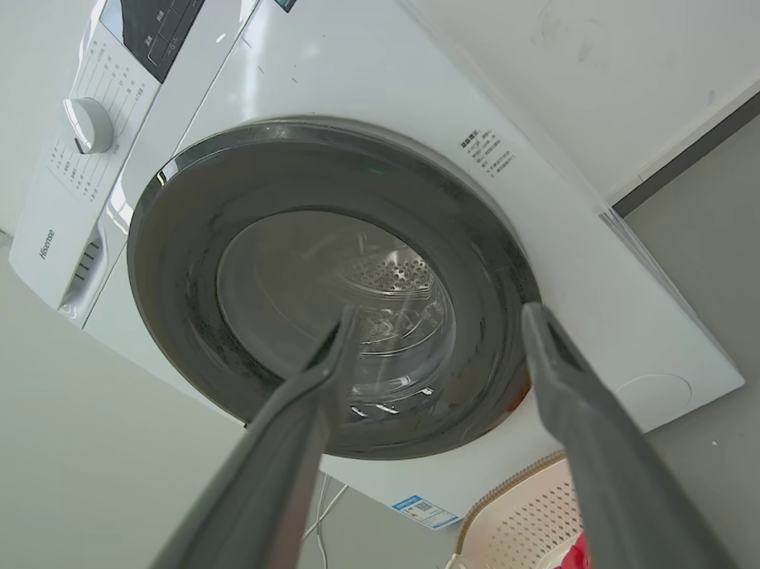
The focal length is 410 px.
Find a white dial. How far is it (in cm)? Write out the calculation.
Position in the image: (88, 125)
Edges: (86, 97), (91, 153)
Apparent size = √((91 - 86)² + (153 - 97)²) = 56 px
Physical size ≈ 5.3 cm
Distance from the camera = focal length × physical size / apparent size = 410 × 5.3 / 56 = 38.8 cm
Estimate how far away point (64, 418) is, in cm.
106.5
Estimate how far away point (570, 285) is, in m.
0.463
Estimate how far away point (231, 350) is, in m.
0.553
